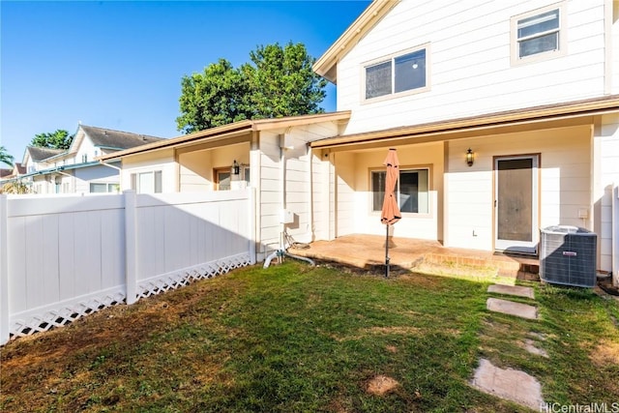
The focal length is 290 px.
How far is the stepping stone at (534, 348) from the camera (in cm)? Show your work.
Edge pixels: (525, 339), (547, 358)
True size ≈ 29.8 cm
Apparent size = √((547 - 525)² + (358 - 339)²) = 29 px
Depth = focal length · true size / apparent size = 290 · 29.8 / 29 = 298.0 cm
